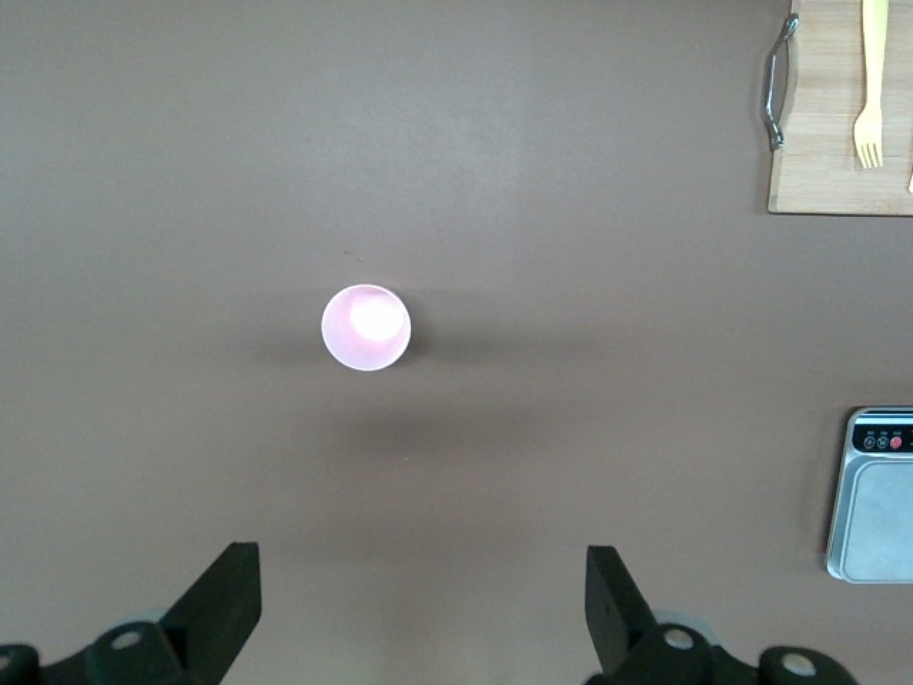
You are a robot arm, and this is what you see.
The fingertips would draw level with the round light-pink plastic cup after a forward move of 39.0 centimeters.
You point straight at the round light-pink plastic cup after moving 8.5 centimeters to the left and 4.9 centimeters up.
